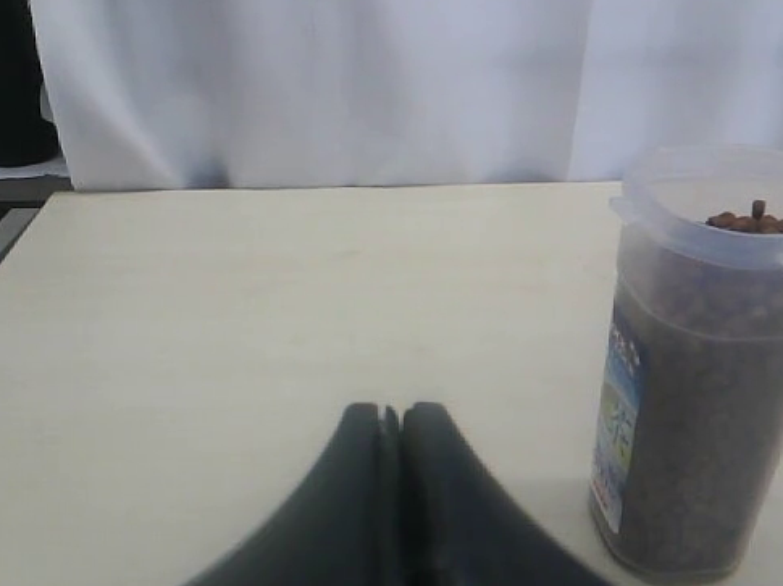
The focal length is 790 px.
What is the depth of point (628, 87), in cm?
65.3
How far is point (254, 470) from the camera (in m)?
0.395
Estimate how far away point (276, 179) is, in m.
0.677
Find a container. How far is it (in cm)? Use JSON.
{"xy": [725, 313], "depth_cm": 25.1}
